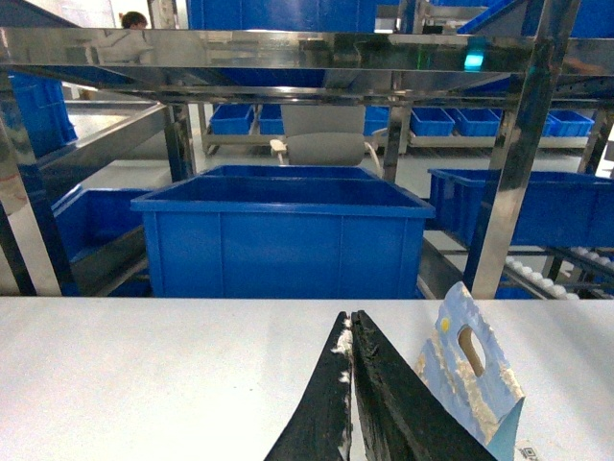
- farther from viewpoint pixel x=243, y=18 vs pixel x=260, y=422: Pixel x=243, y=18
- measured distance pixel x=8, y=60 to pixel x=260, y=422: 477 millimeters
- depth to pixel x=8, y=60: 425 millimeters
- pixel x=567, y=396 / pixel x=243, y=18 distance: 737 millimeters
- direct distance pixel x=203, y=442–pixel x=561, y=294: 653 millimeters
